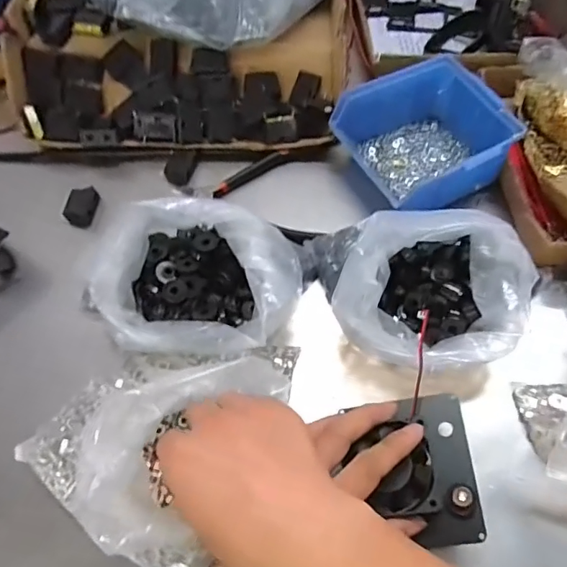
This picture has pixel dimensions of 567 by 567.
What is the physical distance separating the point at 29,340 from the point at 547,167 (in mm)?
530

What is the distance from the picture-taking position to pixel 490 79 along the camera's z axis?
1.589 ft

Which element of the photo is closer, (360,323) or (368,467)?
(368,467)

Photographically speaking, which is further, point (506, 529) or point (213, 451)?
point (506, 529)

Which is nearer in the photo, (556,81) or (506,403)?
(506,403)

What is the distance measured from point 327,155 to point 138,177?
0.221 m

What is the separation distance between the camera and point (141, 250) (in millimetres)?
379

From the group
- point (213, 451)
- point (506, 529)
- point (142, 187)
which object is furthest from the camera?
point (142, 187)

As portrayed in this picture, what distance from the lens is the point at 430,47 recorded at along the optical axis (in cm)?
54.6

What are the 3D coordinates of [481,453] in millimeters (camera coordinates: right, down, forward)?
(152, 130, 338)

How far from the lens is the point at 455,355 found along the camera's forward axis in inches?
12.80

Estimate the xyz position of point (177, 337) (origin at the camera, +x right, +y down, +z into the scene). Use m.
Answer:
(-0.074, 0.042, 0.354)

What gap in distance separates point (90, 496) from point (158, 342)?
11.4 centimetres

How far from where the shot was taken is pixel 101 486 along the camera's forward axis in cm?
27.3

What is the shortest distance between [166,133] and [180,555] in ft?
1.219

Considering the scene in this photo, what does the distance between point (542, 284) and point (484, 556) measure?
0.746 ft

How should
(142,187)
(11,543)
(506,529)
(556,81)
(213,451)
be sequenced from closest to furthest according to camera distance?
(213,451), (506,529), (11,543), (556,81), (142,187)

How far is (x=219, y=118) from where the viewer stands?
497 mm

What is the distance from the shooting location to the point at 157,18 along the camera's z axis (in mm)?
455

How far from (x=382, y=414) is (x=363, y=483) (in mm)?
54

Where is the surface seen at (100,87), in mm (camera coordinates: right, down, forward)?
(-175, -189, 510)

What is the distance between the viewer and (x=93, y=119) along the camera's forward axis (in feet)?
1.683

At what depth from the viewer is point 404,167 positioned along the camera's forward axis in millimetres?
475
